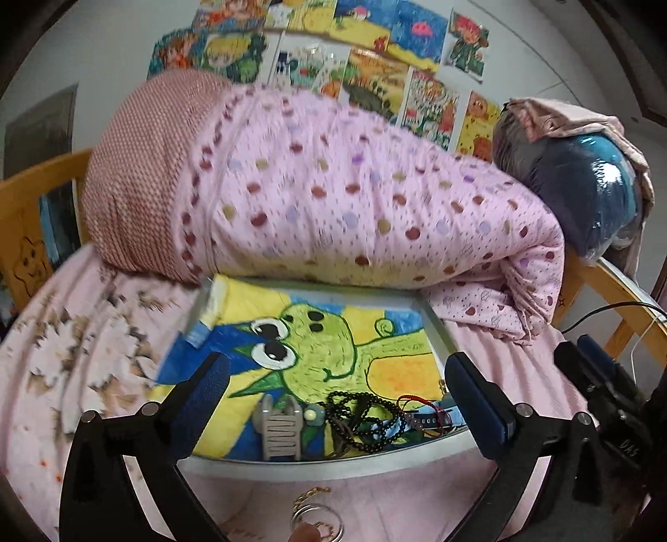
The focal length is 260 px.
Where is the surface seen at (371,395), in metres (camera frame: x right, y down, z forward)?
(0.041, 0.130, 0.269)

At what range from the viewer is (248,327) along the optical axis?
0.325 meters

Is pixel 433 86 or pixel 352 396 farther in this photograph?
pixel 433 86

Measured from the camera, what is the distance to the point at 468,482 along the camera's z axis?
184 mm

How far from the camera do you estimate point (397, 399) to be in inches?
10.98

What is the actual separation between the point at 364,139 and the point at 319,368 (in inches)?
12.94

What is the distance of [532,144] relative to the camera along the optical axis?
41.3cm

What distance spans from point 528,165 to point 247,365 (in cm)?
72.9

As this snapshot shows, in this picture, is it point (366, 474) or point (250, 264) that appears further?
point (250, 264)

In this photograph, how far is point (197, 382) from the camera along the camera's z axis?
3.11 inches

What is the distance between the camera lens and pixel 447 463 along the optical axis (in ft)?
0.685

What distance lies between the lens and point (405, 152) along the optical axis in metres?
0.358

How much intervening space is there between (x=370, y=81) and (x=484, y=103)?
0.599m

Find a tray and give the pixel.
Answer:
[334, 463]

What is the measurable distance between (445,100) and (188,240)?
1.149 m

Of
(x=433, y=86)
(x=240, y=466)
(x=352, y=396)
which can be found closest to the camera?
(x=240, y=466)

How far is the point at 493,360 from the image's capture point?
0.347 metres

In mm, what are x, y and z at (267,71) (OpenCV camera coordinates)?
(-251, -775, 689)
